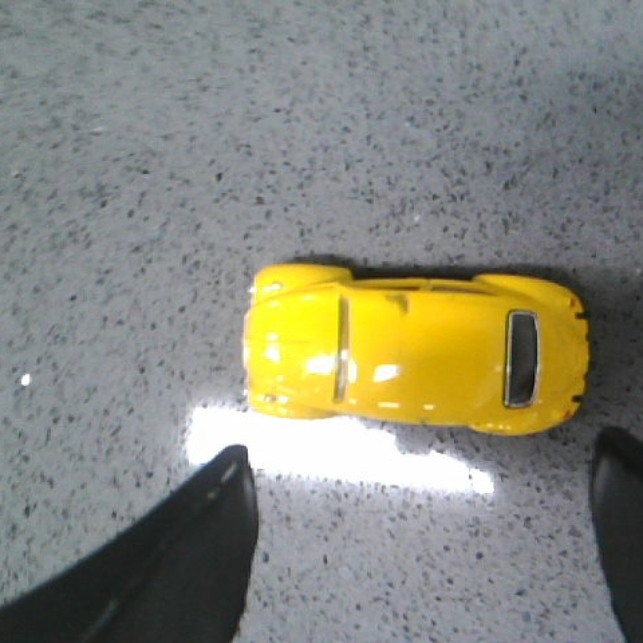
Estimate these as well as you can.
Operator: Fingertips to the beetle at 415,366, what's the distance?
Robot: Approx. 67mm
